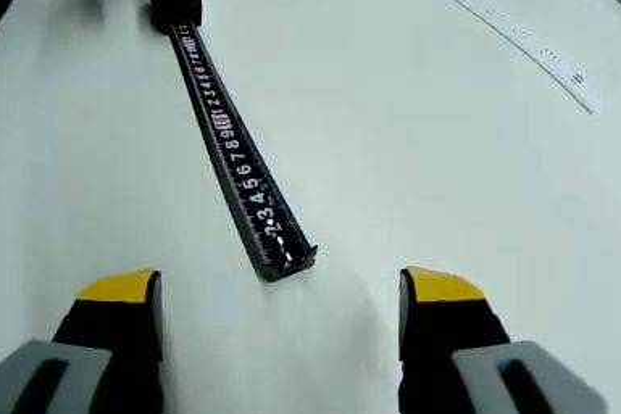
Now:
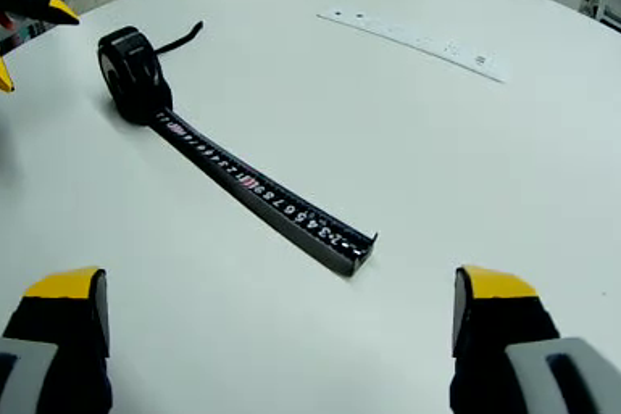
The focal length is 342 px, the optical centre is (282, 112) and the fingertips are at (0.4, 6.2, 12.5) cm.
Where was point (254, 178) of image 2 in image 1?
[230, 118]
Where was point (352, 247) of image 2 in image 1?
[286, 247]
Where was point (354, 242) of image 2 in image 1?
[290, 243]
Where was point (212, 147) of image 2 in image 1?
[210, 72]
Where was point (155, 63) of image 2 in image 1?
out of view
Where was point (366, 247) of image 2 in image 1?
[304, 255]
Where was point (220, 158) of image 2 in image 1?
[210, 86]
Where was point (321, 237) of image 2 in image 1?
[257, 219]
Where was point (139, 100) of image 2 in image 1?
[164, 7]
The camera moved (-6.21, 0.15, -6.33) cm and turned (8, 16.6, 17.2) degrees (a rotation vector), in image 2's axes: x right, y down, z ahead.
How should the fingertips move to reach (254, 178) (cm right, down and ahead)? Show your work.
Same point in image 1: (230, 118)
Lens distortion: small
Without the rotation = (230, 118) rotated by (-8, -16.6, -17.2) degrees = (133, 201)
Parallax in x = 133 - 254 = -121 px
Pixels from centre = 133 - 282 = -149 px
Depth = (focal length * move right - pixels from centre * move ahead) / parallax = (342 * (-6.21) - (-149) * (-6.33)) / (-121) = (-2123.82 - 943.17) / (-121) = -3066.99 / (-121) = 25.3 cm
Right of the camera = (x - centre x) * depth / focal length = (254 - 282) * 25.3 / 342 = -2.1 cm
Down from the camera = (y - centre y) * depth / focal length = (178 - 112) * 25.3 / 342 = 4.9 cm
Offset = (right, down, depth) - fingertips = (-2.1, 4.9, 25.3) - (0.4, 6.2, 12.5) = (-2.5, -1.3, 12.8) cm
If I closed now, would that point be between the fingertips? no
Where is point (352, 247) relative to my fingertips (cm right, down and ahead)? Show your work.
Same point in image 1: (286, 247)
Lens distortion: small
Without the rotation = (286, 247) rotated by (-8, -16.6, -17.2) degrees = (235, 317)
Parallax in x = 235 - 352 = -117 px
Pixels from centre = 235 - 282 = -47 px
Depth = (focal length * move right - pixels from centre * move ahead) / parallax = (342 * (-6.21) - (-47) * (-6.33)) / (-117) = (-2123.82 - 297.51) / (-117) = -2421.33 / (-117) = 20.7 cm
Right of the camera ~ 4.5 cm
Down from the camera ~ 8.8 cm
Offset = (right, down, depth) - fingertips = (4.5, 8.8, 20.7) - (0.4, 6.2, 12.5) = (4.1, 2.6, 8.2) cm
If I closed now, would that point be between the fingertips? no
